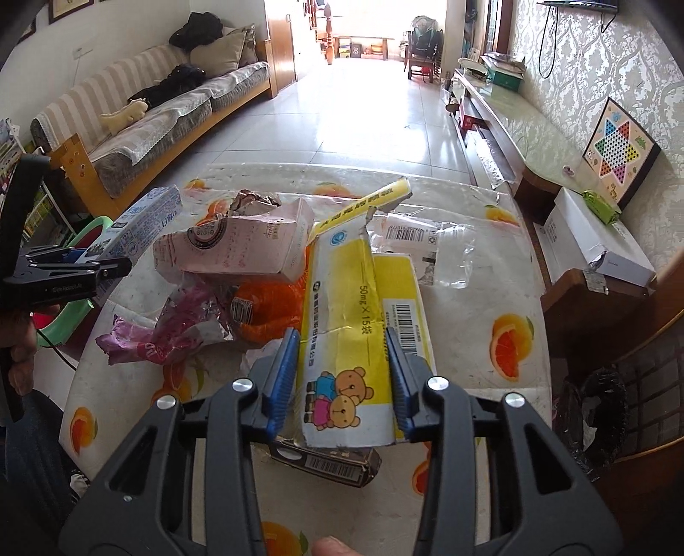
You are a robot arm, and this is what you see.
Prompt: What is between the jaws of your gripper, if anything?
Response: A yellow box with cartoon bears on it is between the jaws.

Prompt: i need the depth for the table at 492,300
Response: About 24.1 cm.

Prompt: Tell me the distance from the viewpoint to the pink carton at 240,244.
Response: About 18.2 cm.

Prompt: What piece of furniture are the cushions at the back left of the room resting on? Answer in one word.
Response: Sofa

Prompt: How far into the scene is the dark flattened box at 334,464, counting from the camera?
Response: About 12.9 cm.

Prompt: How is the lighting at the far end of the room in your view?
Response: The far end of the room is very bright and overexposed.

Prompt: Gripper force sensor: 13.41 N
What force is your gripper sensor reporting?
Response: The gripper force sensor is reporting 13.41 N.

